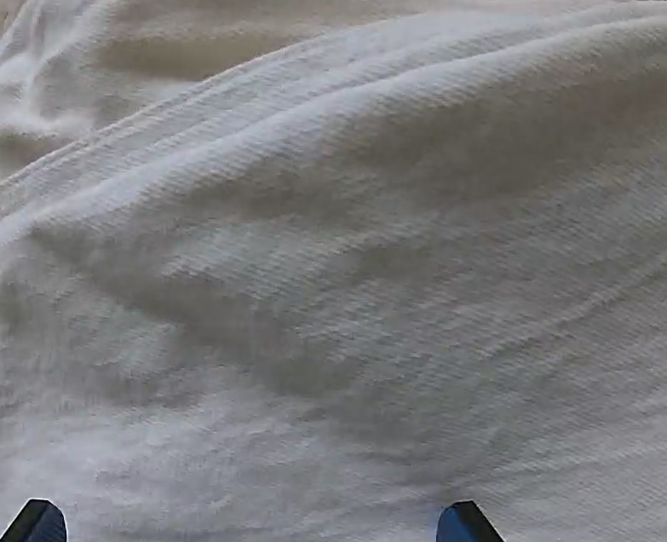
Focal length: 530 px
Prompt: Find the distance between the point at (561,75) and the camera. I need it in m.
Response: approx. 0.089 m

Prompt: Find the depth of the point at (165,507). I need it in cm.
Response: approx. 10.5 cm

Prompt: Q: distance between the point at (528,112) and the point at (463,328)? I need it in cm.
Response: approx. 4.3 cm

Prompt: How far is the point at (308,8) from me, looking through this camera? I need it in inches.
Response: approx. 4.3 in

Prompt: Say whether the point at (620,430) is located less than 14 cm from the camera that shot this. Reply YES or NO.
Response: YES

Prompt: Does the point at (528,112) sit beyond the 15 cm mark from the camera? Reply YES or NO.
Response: NO

